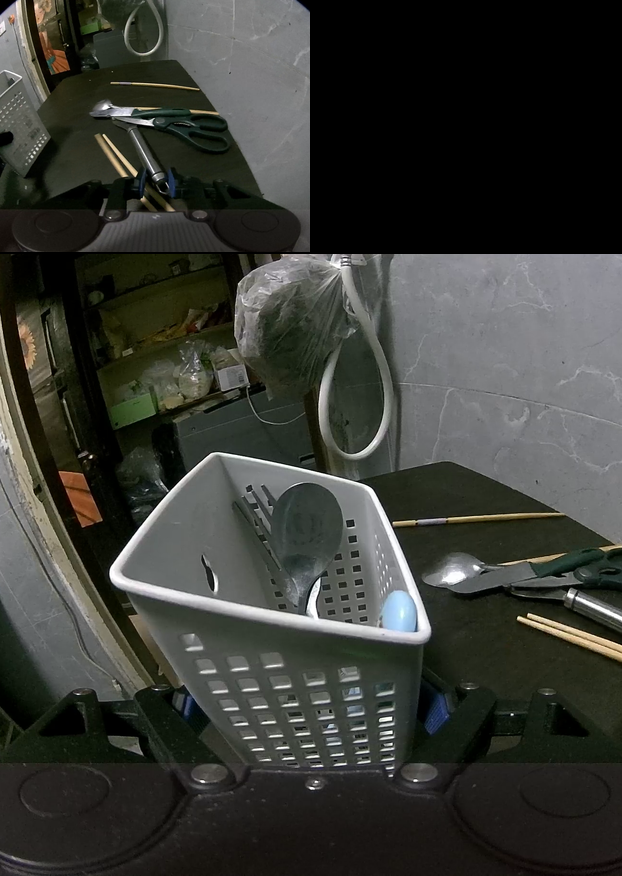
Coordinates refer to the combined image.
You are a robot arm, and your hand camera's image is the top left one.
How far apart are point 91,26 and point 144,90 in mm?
1817

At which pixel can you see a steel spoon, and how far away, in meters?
[104, 104], 0.307 meters

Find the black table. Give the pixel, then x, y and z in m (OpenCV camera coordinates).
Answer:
(75,148), at (-0.137, 0.037, 0.226)

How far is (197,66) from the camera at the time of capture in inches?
13.24

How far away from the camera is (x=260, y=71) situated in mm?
130

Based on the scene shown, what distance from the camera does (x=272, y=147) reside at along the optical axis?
126 millimetres

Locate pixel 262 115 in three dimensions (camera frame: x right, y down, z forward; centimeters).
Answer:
(12.7, -1.5, 14.1)

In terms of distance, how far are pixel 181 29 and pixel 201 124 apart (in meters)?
0.350

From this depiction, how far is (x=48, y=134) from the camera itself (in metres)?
0.249

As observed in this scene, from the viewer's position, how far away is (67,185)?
17.3 centimetres

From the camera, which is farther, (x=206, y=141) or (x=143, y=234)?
(x=206, y=141)

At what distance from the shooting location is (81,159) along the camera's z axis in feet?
0.680

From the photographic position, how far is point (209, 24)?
0.718 feet

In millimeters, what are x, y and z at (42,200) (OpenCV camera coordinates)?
(-170, 106, 152)

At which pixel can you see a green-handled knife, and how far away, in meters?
(134, 112), 0.263 meters

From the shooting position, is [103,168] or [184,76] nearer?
[103,168]

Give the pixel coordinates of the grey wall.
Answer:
(254, 67)

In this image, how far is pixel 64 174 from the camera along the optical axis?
18.8 centimetres

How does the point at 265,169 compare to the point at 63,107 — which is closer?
the point at 265,169

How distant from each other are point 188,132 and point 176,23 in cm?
42.9

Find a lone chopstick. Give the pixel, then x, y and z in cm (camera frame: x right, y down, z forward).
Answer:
(154, 85), at (0.0, -10.1, 36.2)

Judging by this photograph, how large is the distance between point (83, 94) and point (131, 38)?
78.4cm
